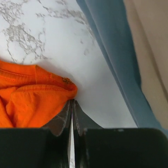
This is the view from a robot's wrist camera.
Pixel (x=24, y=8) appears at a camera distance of 16 centimetres.
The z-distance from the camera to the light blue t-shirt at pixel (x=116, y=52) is 11 centimetres.
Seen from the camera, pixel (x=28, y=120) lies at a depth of 16 centimetres.
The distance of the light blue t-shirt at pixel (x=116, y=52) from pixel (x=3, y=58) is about 15 centimetres.
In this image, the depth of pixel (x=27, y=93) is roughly 15 centimetres.
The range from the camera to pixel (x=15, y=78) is 16 centimetres.
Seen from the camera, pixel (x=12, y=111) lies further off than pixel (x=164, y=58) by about 9 centimetres.
